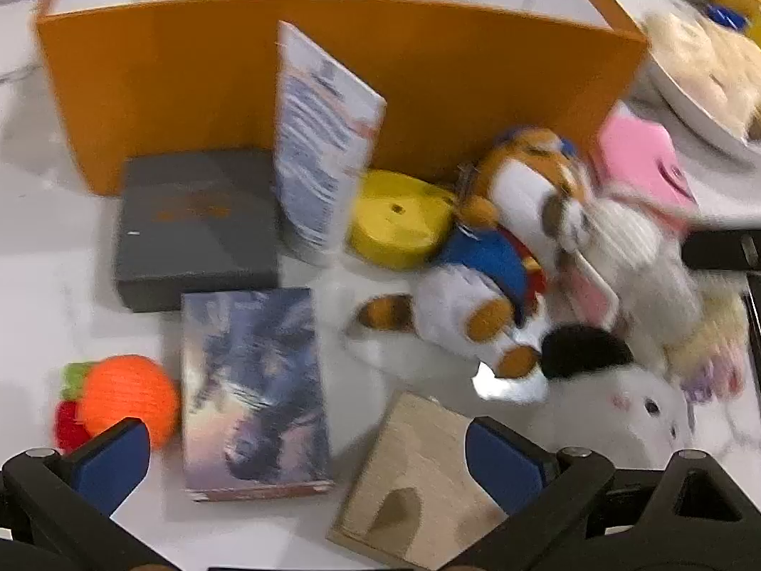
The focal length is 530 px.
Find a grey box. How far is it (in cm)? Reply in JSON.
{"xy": [197, 227], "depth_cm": 22.5}
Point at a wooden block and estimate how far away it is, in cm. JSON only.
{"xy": [421, 490], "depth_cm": 20.1}
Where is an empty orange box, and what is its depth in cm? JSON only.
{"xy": [477, 76], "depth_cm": 22.2}
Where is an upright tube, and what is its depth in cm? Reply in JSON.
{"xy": [322, 156], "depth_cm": 19.9}
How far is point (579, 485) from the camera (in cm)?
8.0
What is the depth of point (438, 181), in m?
0.28
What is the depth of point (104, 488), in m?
0.11
